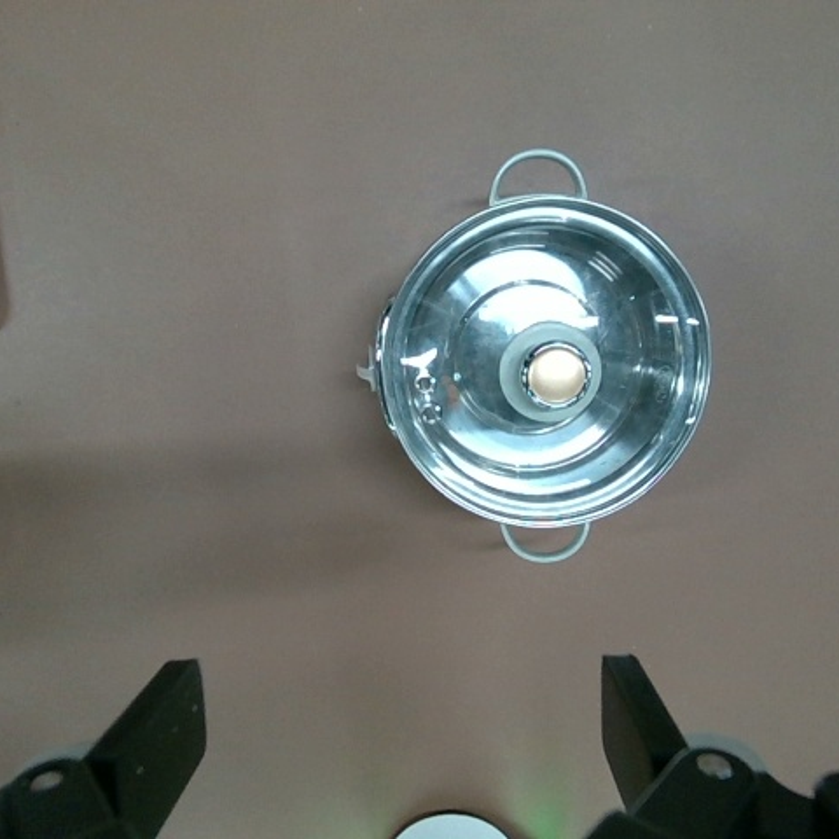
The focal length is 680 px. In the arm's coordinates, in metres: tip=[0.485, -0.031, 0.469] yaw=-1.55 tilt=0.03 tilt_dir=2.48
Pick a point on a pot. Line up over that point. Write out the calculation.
Pot: pixel (539, 367)
Where the gripper would land: (440, 427)
Error right in the image ≈ 0.069 m
Error up in the image ≈ 0.053 m
Image right, in the arm's axes = (cos(yaw), sin(yaw)) = (cos(-1.55), sin(-1.55)) = (0.021, -1.000)
Image up, in the arm's axes = (-sin(yaw), cos(yaw)) = (1.000, 0.021)
Move = error right * image right + error up * image up = 0.069 * (0.021, -1.000) + 0.053 * (1.000, 0.021) = (0.054, -0.068) m
Goal = tip + move = (0.485, -0.031) + (0.054, -0.068) = (0.539, -0.099) m
Length of the move = sqrt(0.054^2 + (-0.068)^2) = 0.087 m
Lined up before moving (within 0.02 m)? 0.087 >= 0.02, so no
